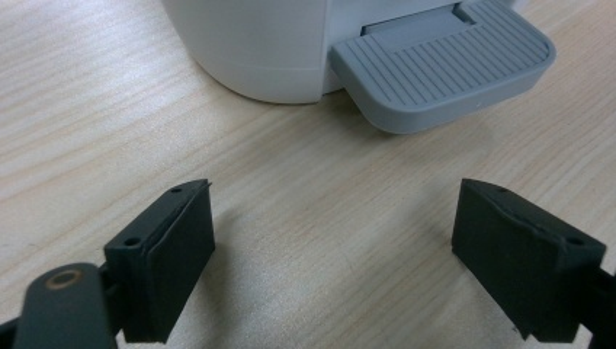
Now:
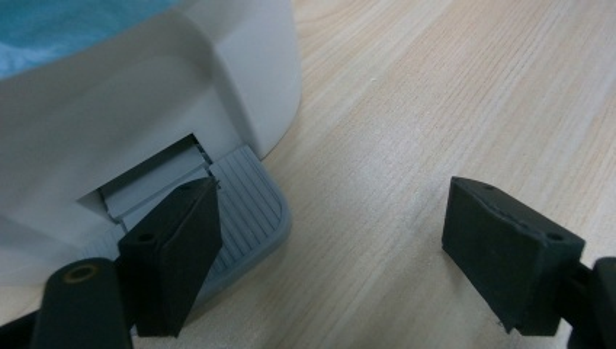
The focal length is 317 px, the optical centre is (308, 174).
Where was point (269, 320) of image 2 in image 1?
[487, 177]
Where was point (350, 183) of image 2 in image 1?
[550, 96]
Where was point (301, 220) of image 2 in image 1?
[507, 112]
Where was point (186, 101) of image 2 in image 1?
out of view
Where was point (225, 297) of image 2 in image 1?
[445, 152]
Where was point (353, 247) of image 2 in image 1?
[557, 143]
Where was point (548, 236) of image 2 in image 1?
on the gripper
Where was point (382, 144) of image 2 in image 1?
[577, 73]
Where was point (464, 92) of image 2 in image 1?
out of view
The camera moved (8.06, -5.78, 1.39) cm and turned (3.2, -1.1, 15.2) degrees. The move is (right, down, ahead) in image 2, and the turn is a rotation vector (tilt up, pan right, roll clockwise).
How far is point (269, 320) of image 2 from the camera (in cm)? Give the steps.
Same point in image 1: (487, 177)
Lens distortion: small
With the camera's turn undone = (487, 177) rotated by (-3.2, 1.1, -15.2) degrees = (491, 146)
Disparity in x = 491 - 269 = 222 px
Pixels from centre = 491 - 308 = 183 px
Depth = (focal length · move right - pixels from centre · move ahead) / disparity = (317 · 8.06 - 183 · 1.39) / 222 = (2555.02 - 254.37) / 222 = 2300.65 / 222 = 10.4 cm
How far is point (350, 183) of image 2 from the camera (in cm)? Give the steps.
Same point in image 1: (550, 96)
Lens distortion: small
With the camera's turn undone = (550, 96) rotated by (-3.2, 1.1, -15.2) degrees = (529, 52)
Disparity in x = 529 - 350 = 179 px
Pixels from centre = 529 - 308 = 221 px
Depth = (focal length · move right - pixels from centre · move ahead) / disparity = (317 · 8.06 - 221 · 1.39) / 179 = (2555.02 - 307.19) / 179 = 2247.83 / 179 = 12.6 cm
